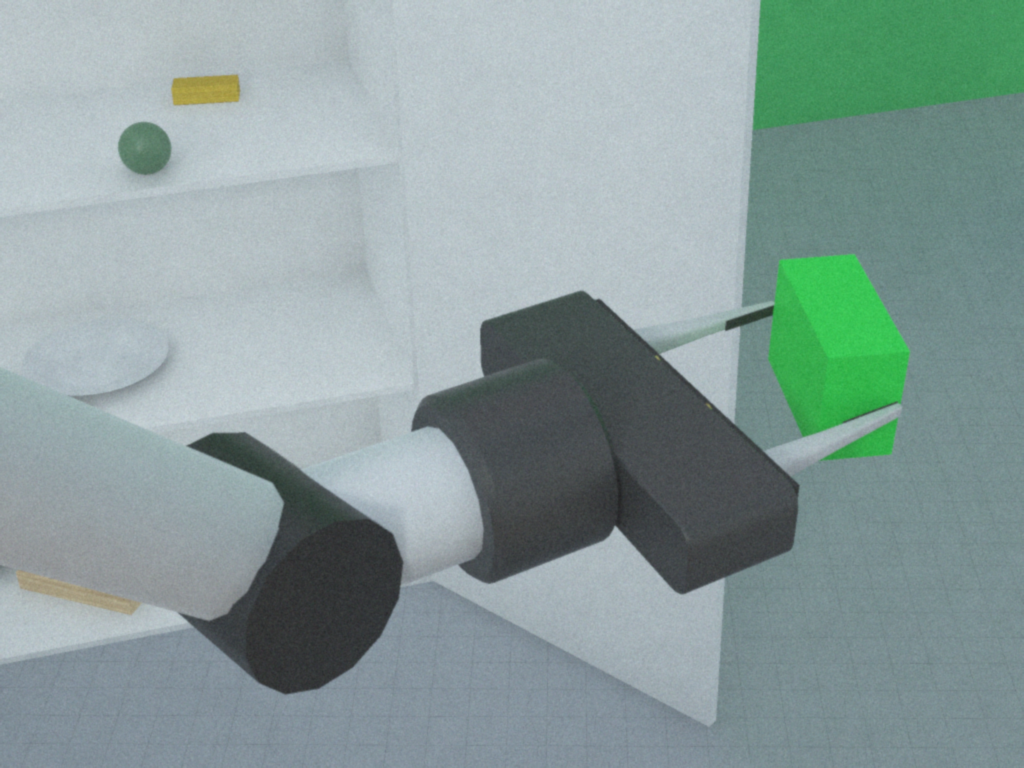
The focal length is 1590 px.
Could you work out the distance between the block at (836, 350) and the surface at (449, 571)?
1.50 m.
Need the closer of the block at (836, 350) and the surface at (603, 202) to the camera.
The block at (836, 350).
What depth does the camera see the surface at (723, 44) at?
1.42 m.
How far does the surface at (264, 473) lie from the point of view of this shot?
0.52 m.
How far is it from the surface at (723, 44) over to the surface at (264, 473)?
0.99 m.
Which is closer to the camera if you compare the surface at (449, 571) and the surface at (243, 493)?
The surface at (243, 493).
